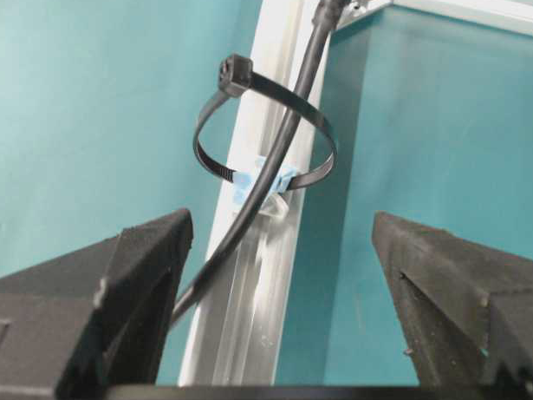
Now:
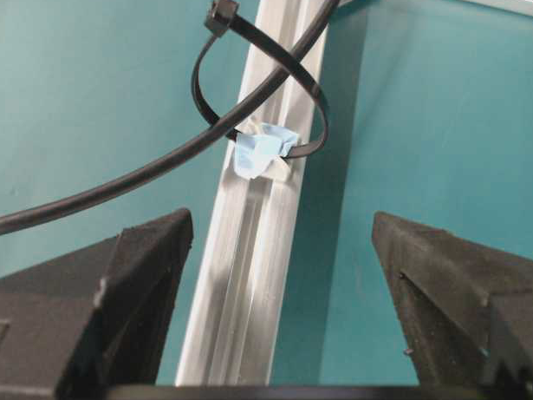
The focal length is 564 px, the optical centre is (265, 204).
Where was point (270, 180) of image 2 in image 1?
[267, 217]
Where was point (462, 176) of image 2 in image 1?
[466, 205]
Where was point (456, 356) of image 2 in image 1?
on the gripper
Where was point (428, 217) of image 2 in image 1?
hidden
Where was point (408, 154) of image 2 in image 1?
[411, 182]
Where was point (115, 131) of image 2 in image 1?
[109, 161]
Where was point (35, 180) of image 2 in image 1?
[26, 214]
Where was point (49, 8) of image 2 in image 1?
[41, 33]
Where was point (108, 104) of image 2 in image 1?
[102, 133]
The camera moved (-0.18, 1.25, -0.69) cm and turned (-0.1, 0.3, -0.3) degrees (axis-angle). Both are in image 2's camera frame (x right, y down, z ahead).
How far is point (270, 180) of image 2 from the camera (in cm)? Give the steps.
Match in image 1: (267, 217)
Lens distortion: small
With the camera's turn undone = (267, 217) rotated by (0.1, -0.3, 0.3) degrees = (264, 216)
Shift in y = 216 − 180 = 36 px
Pixels from centre = 216 − 204 = 12 px
Depth = (focal length × move down − pixels from centre × move ahead) ÷ shift = (564 × 1.25 − 12 × (-0.69)) ÷ 36 = (705 − (-8.28)) ÷ 36 = 713.28 ÷ 36 = 19.8 cm
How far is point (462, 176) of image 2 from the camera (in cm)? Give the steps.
Match in image 1: (466, 205)
Lens distortion: small
With the camera's turn undone = (466, 205) rotated by (0.1, -0.3, 0.3) degrees = (463, 205)
Shift in y = 205 − 176 = 29 px
Pixels from centre = 205 − 204 = 1 px
Depth = (focal length × move down − pixels from centre × move ahead) ÷ shift = (564 × 1.25 − 1 × (-0.69)) ÷ 29 = (705 − (-0.69)) ÷ 29 = 705.69 ÷ 29 = 24.3 cm
